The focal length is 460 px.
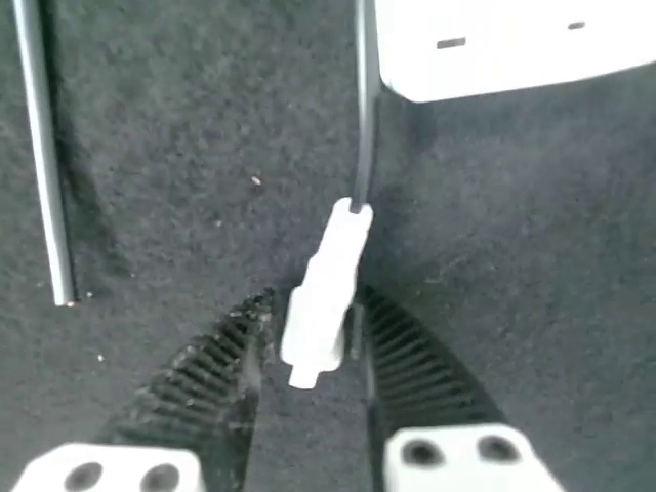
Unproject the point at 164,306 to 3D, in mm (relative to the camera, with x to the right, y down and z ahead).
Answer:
(-43, 19, 127)

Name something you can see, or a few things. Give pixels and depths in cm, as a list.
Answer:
- small white plug (325, 277): 11.3 cm

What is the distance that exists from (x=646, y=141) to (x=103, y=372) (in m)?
0.15

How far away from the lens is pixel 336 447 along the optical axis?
0.494ft

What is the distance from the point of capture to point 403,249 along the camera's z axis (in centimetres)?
12.0

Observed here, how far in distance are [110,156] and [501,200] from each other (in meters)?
0.09

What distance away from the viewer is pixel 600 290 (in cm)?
12.6

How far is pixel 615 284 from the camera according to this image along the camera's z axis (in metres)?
0.12

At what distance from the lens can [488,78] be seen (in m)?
0.09

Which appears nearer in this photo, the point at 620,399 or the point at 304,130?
the point at 304,130

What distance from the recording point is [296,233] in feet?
0.39

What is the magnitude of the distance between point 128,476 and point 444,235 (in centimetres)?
8.5

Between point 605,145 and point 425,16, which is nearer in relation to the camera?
point 425,16

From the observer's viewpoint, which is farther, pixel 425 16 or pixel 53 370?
pixel 53 370

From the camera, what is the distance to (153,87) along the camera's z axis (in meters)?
0.10

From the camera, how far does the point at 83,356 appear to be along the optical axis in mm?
134

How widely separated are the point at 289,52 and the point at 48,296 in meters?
0.09

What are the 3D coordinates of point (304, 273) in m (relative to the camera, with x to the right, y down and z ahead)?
(-0.005, 0.009, 0.122)
